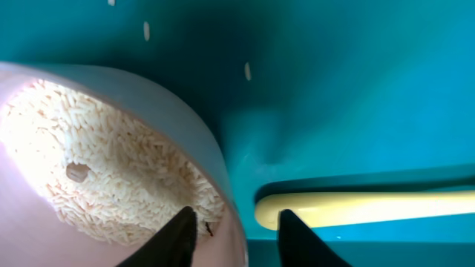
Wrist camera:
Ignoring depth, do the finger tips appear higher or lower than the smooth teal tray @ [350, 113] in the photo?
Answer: lower
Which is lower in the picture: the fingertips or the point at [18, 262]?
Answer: the point at [18, 262]
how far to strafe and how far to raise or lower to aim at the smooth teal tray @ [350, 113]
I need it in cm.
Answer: 4.7 cm to the right, then 3.6 cm up
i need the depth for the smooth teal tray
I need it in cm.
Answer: 9.9 cm
